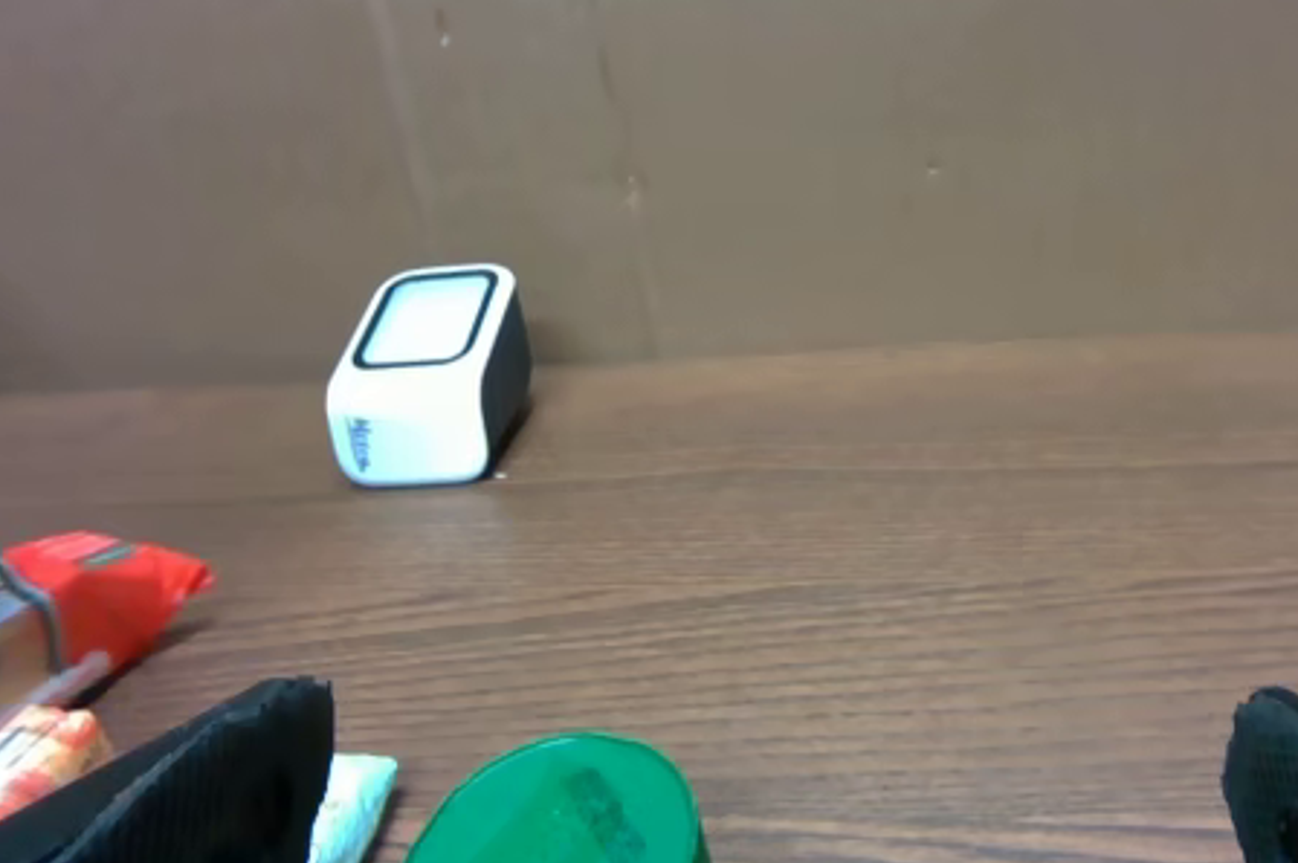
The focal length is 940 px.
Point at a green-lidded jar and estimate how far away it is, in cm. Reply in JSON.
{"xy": [563, 835], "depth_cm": 20.7}
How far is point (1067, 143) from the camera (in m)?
0.562
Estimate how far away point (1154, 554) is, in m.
0.402
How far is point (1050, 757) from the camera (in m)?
0.311
